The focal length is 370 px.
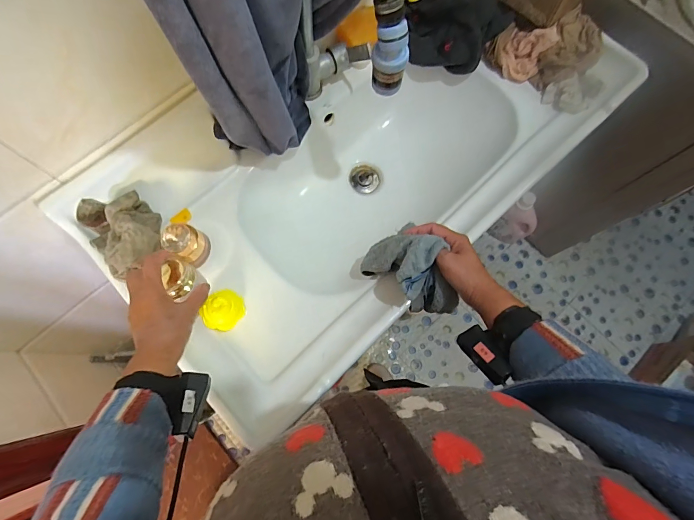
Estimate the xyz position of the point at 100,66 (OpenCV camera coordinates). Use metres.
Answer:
(-0.313, -0.246, 0.474)

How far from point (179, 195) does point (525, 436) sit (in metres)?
0.593

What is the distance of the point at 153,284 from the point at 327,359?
0.848ft

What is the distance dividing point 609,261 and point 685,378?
434 millimetres

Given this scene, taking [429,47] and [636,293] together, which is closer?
[429,47]

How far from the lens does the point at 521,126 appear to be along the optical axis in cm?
67.9

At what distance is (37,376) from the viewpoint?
29.10 inches

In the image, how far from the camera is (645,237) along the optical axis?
4.618ft

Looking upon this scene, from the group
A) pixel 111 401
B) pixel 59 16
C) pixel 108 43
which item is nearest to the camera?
pixel 111 401

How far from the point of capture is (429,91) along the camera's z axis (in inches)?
29.42

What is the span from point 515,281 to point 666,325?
531 millimetres

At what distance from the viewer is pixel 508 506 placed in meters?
0.165

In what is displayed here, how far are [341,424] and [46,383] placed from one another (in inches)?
31.38

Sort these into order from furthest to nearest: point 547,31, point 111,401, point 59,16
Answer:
point 547,31
point 59,16
point 111,401

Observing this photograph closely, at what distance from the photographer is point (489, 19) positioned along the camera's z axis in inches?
26.33

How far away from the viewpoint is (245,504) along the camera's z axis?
198 millimetres

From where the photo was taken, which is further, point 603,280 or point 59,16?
point 603,280

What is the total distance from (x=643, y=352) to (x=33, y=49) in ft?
5.697

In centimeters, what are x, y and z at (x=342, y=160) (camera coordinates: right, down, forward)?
(-0.9, -20.8, 78.2)

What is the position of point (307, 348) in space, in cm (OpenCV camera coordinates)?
(-6.1, 13.9, 58.4)

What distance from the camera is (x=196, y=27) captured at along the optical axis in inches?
13.83

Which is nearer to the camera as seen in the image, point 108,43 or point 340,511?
point 340,511

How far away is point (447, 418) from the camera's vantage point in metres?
0.222
